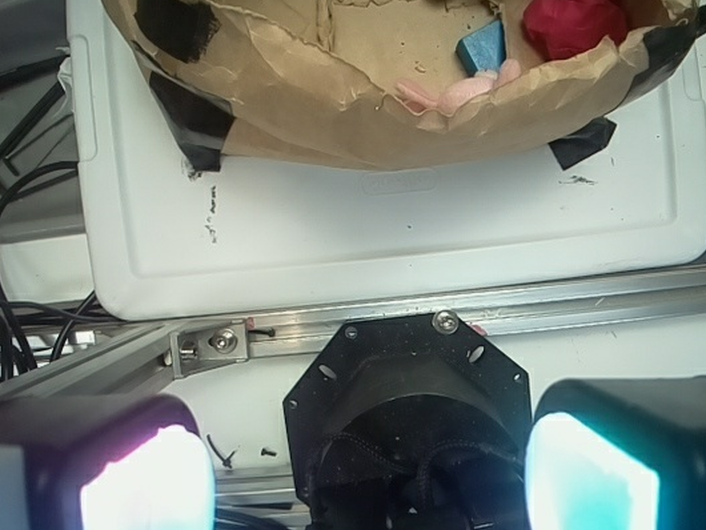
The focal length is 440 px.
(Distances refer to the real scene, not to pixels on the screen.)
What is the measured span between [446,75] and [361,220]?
110 millimetres

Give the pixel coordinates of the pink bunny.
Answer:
[460,95]

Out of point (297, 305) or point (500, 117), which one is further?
point (297, 305)

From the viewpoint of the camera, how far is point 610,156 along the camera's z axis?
0.28 metres

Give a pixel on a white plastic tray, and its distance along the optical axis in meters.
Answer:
(388,227), 0.282 meters

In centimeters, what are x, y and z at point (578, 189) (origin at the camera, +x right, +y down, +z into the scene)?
(14.5, -4.8, 27.9)

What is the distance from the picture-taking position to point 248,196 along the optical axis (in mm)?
285

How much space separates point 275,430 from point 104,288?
148 millimetres

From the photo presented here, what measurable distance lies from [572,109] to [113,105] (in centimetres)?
27.8

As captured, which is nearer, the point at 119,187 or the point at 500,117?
the point at 500,117

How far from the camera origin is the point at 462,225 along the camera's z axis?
0.921ft

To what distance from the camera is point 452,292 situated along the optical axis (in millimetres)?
284

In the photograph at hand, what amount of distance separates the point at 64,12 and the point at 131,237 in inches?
7.08

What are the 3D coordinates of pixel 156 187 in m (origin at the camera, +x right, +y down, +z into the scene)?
(-0.129, -0.051, 0.287)

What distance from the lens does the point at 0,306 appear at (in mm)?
309

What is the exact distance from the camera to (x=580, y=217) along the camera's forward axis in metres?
0.28

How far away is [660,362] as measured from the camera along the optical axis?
279mm

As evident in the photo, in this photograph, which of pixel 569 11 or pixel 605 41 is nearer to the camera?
pixel 605 41

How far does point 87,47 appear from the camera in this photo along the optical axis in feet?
0.93
